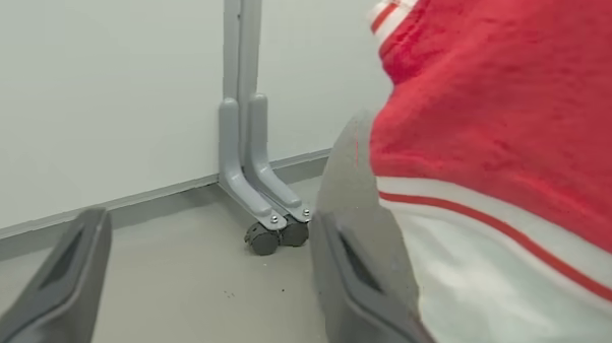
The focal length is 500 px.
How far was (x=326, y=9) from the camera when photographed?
3.229ft

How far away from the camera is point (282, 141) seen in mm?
1052

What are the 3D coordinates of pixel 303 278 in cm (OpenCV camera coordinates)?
(-0.4, 18.1, 84.9)

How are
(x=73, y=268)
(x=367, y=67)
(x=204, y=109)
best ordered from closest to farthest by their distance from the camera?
(x=73, y=268)
(x=204, y=109)
(x=367, y=67)

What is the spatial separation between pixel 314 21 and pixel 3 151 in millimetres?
607

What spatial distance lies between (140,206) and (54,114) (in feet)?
0.972

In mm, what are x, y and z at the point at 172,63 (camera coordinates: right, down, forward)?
(-224, -185, 830)

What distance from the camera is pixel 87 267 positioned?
83mm

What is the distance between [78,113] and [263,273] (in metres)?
0.409

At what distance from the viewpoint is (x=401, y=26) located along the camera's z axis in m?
0.207

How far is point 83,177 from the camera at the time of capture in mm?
804

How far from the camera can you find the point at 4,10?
24.83 inches

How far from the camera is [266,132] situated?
3.249 feet

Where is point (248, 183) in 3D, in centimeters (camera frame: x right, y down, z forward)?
(-11.4, 2.4, 100.4)

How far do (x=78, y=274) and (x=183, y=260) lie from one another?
801 millimetres

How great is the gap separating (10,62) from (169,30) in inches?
10.14

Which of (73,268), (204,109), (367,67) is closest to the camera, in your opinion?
(73,268)

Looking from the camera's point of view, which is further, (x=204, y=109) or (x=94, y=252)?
(x=204, y=109)

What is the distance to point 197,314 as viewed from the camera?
743 mm

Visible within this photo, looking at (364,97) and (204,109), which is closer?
(204,109)

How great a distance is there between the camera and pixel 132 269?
31.79 inches

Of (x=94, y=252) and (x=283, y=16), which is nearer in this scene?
(x=94, y=252)

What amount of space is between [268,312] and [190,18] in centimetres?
49.5
